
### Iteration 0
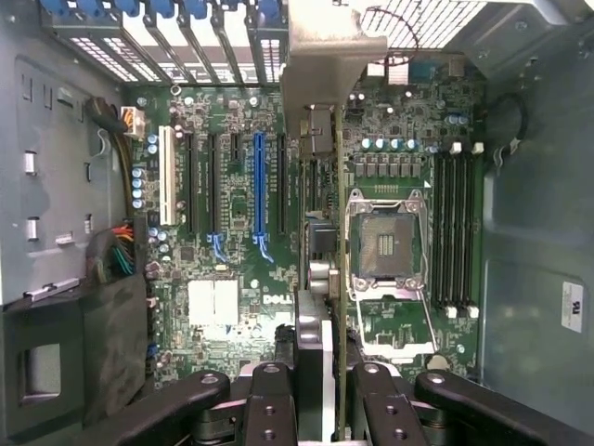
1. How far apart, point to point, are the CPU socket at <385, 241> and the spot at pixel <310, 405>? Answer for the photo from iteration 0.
About 9.5in.

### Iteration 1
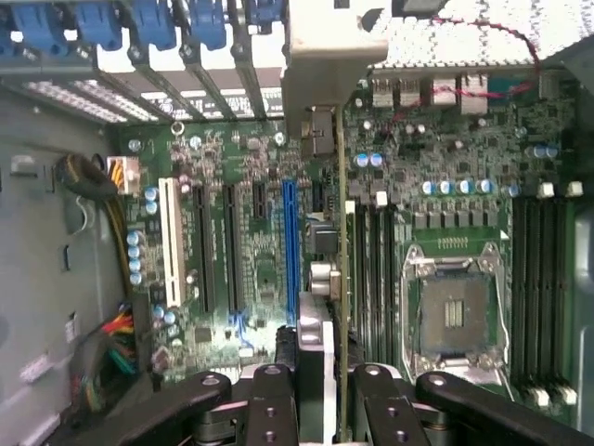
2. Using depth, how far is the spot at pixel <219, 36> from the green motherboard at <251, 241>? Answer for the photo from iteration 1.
About 5.8in.
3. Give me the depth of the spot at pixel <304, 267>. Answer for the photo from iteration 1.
About 10.1in.
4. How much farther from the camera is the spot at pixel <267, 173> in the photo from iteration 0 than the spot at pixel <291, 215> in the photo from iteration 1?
3.1in.
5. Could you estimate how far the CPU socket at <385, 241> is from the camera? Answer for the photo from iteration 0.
About 13.2in.
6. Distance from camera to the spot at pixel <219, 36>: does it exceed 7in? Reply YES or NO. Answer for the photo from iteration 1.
NO.
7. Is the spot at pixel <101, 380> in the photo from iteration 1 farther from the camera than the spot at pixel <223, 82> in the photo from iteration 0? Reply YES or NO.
NO.
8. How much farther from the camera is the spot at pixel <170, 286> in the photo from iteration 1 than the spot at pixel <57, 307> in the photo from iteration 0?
1.5in.
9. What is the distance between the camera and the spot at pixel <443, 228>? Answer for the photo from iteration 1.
About 10.2in.
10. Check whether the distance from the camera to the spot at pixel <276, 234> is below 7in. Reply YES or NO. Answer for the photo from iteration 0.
NO.
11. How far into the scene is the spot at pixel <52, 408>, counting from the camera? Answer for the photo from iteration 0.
About 8.2in.
